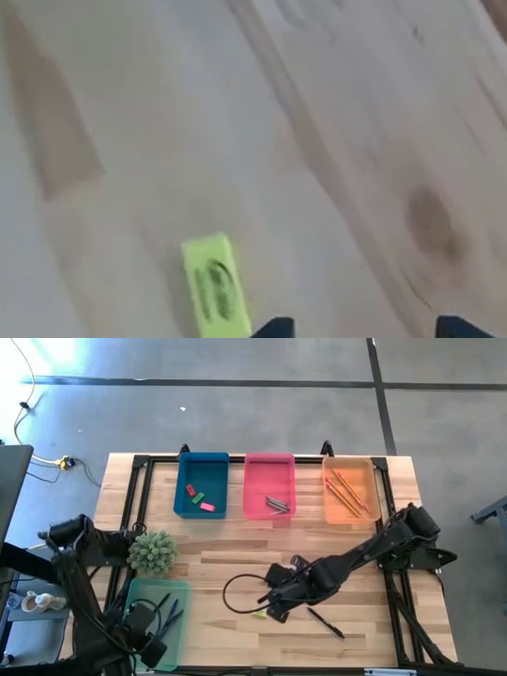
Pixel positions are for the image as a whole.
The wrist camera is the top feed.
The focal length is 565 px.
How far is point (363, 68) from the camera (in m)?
0.246
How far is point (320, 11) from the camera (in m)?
0.250
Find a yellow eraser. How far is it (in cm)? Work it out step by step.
Location: (214, 293)
Opposite edges: (191, 301), (242, 289)
Size in the image = √((242 - 191)² + (301 - 289)²) = 52 px
Real size ≈ 2.2 cm
Distance = focal length × real size / size in the image = 565 × 2.2 / 52 = 23.9 cm
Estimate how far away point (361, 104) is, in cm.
24.4
